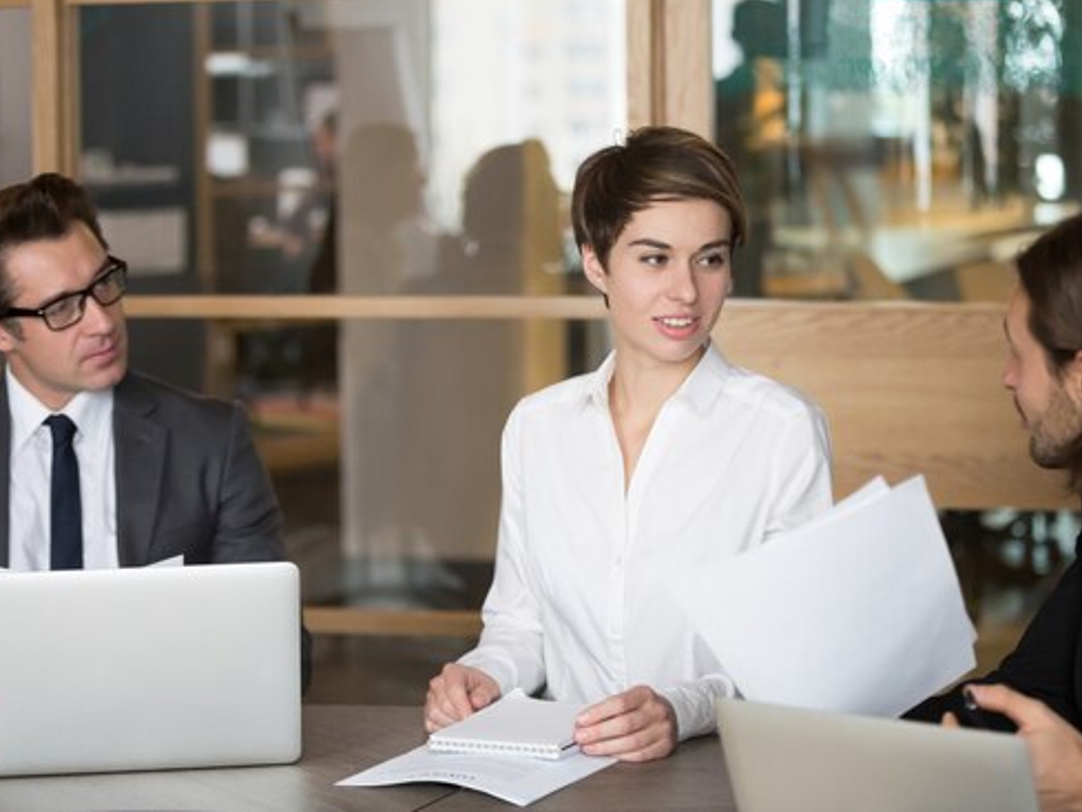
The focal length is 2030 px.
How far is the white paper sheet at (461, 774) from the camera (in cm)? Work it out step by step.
Opposite edges: (336, 784), (612, 761)
Actual span ≈ 30.5 cm
Apparent span = √((612 - 336)² + (784 - 761)²) = 277 px
Depth = focal length × actual span / apparent span = 2030 × 30.5 / 277 = 223.5 cm
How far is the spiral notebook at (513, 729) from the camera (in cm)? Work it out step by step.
Opposite edges: (429, 737), (577, 747)
Actual span ≈ 17.2 cm
Apparent span = √((577 - 429)² + (747 - 737)²) = 148 px
Depth = focal length × actual span / apparent span = 2030 × 17.2 / 148 = 235.9 cm
